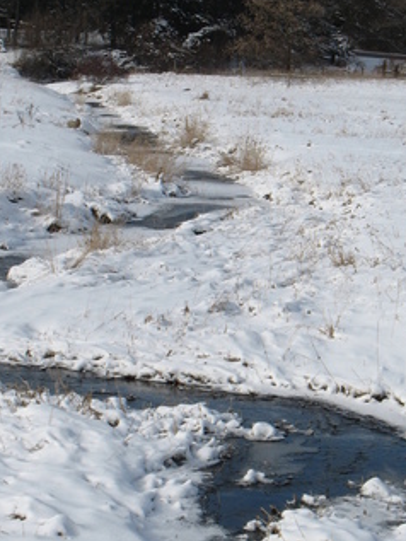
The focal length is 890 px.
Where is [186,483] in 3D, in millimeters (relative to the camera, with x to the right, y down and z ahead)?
(-106, 1390, 5753)

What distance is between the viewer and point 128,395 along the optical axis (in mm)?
7592

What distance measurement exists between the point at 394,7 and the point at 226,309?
56.1 metres

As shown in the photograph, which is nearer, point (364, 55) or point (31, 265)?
point (31, 265)

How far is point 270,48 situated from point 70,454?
45509 mm

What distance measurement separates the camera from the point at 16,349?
8.53m

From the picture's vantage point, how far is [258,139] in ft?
68.1

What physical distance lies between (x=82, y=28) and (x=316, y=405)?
5036cm

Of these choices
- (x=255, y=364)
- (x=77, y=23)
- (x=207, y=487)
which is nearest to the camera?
(x=207, y=487)

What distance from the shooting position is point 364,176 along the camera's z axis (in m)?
15.7

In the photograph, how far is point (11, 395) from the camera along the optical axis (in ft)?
22.7

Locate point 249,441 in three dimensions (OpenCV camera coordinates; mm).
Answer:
(351, 1277, 6618)

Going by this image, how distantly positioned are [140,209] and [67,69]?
32.7m

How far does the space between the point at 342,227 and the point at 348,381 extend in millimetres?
4730

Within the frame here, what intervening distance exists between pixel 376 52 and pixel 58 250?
56874 mm

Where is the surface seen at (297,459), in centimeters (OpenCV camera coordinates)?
(68, 136, 635)

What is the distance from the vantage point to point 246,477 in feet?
19.6

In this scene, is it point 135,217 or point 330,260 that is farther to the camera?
point 135,217

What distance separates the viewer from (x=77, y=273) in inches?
413

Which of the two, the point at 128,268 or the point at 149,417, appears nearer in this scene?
the point at 149,417

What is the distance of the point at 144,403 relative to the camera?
737cm

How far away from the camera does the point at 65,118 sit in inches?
953

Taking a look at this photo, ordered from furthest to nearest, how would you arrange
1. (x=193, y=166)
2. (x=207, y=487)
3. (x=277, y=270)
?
(x=193, y=166), (x=277, y=270), (x=207, y=487)
